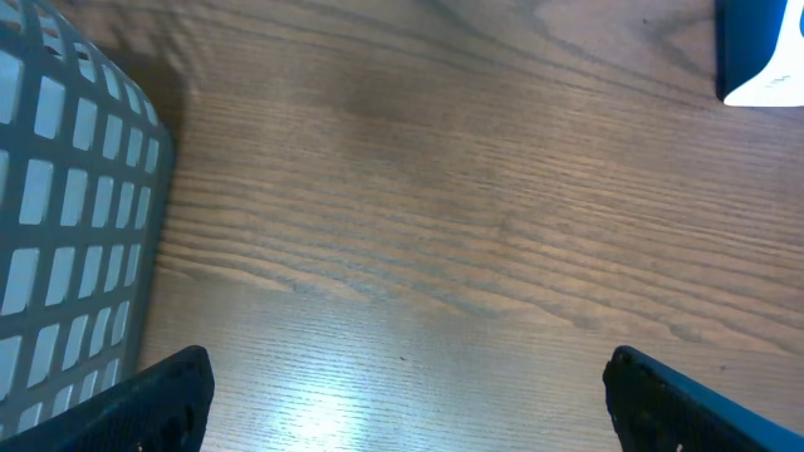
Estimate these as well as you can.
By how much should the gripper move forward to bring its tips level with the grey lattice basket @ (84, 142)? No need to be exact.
I'd say 5 in.

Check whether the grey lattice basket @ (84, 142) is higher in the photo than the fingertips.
Yes.

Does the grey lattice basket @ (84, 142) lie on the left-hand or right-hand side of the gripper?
Pretty sure it's left.

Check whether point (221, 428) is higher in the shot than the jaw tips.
No.

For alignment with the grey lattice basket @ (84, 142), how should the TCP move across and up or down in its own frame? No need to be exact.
Go 6 in left and 1 in up.

